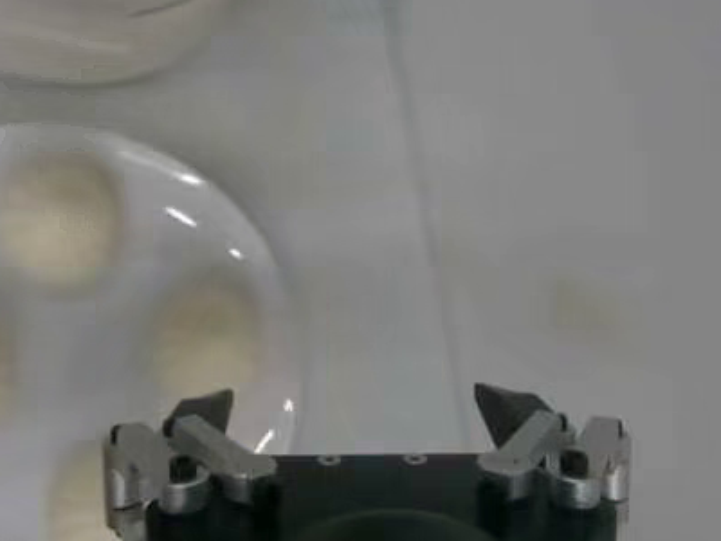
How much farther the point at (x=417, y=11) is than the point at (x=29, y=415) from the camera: 21.1 cm.
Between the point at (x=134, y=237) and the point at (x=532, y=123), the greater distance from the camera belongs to the point at (x=532, y=123).
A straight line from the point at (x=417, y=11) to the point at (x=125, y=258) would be 36.4 cm long.
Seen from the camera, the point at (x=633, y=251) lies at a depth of 41.6 cm.
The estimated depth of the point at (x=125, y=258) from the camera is 40.6 cm.
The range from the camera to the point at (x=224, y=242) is 43.9 cm.
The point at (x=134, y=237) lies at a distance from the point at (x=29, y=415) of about 13.4 cm.
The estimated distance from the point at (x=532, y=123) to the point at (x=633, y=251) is 12.9 cm.
